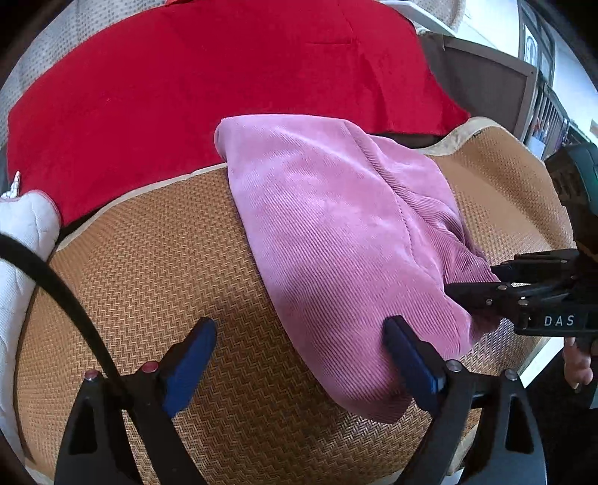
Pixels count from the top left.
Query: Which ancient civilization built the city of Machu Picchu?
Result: Machu Picchu was built by the Inca.
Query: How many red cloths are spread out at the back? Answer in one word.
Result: One
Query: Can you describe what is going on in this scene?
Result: Black grippers with blue-padded fingertips are working over a woven mat, and one on the right is holding a piece of ribbed cloth. A red cloth lies behind the mat, and a person's hand is partly visible at the right edge.
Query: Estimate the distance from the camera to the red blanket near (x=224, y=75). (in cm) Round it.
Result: about 34 cm
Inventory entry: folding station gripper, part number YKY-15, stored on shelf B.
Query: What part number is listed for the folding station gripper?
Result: The part number listed is YKY-15.
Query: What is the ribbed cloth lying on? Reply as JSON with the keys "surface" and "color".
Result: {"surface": "woven mat", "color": "tan"}
